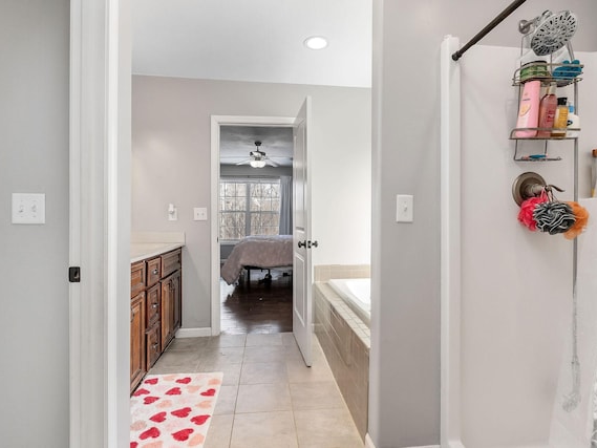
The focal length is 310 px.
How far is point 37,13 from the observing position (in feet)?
3.67

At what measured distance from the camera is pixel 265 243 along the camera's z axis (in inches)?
201

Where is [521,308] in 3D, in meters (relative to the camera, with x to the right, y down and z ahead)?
(0.98, 0.37, 1.36)

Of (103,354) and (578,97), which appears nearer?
(103,354)

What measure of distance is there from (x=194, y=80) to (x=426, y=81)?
2.48 meters

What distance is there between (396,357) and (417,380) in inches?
5.5

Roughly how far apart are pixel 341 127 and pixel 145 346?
2652 millimetres

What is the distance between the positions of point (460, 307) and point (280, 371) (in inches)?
59.8

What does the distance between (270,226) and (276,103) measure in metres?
4.84

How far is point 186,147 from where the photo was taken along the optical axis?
310cm

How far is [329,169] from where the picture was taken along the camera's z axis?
327 cm

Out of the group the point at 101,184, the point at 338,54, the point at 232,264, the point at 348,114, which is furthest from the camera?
the point at 232,264

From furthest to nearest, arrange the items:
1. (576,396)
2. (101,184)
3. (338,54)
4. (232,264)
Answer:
(232,264) > (338,54) > (101,184) > (576,396)

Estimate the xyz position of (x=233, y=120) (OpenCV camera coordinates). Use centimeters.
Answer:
(-65, -104, 312)

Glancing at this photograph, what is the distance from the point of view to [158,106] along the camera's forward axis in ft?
10.1

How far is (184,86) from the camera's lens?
3097mm

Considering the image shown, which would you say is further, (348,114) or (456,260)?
(348,114)

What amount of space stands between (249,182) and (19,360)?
6.77 m

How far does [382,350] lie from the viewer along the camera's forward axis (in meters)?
1.38

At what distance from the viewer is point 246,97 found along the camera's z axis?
3.16 m

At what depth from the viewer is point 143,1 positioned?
6.64 ft

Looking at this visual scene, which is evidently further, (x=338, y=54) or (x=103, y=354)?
(x=338, y=54)

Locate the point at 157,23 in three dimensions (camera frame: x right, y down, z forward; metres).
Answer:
(-1.02, -1.45, 2.25)
